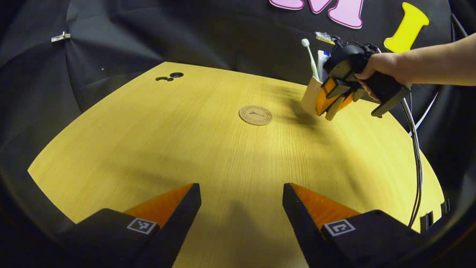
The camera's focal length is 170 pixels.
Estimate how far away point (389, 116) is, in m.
0.622
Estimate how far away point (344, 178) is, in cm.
29.2
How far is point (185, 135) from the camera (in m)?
0.342
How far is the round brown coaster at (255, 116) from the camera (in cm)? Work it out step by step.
Actual size: about 9.1 cm
Opposite edges: (239, 115), (272, 115)
Size in the image = 272 - 239 = 33 px
Depth = focal length * actual size / size in the image = 170 * 9.1 / 33 = 46.9 cm
